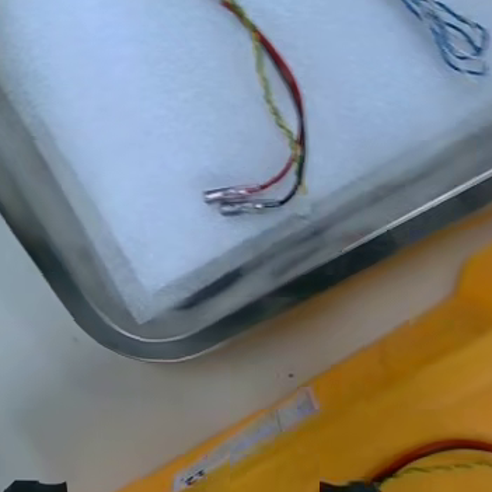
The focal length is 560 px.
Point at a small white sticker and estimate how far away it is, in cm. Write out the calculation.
Location: (302, 405)
Edges: (173, 491), (313, 398)
Span in pixels = √((313 - 173)² + (491 - 398)²) = 168 px
Physical span ≈ 6.7 cm
Depth = focal length × physical span / span in pixels = 560 × 6.7 / 168 = 22.3 cm
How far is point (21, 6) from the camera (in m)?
0.212
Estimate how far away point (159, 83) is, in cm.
21.3
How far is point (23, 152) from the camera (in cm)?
22.0
